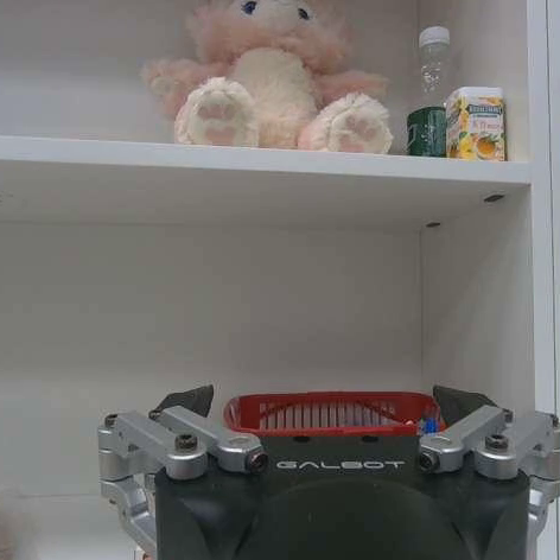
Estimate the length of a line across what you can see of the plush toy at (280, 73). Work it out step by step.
Physical span ≈ 24.5 cm
Opposite edges: (145, 67), (382, 78)
Apparent span = sqrt((382 - 145)^2 + (78 - 67)^2) = 237 px
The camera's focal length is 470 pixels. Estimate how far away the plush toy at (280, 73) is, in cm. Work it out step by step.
Distance from the camera = focal length * physical span / apparent span = 470 * 24.5 / 237 = 48.6 cm
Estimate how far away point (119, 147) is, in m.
0.34
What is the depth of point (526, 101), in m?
0.40
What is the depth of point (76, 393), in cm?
55.0
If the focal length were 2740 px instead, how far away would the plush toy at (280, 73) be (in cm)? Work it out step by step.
Distance from the camera = focal length * physical span / apparent span = 2740 * 24.5 / 237 = 283.2 cm
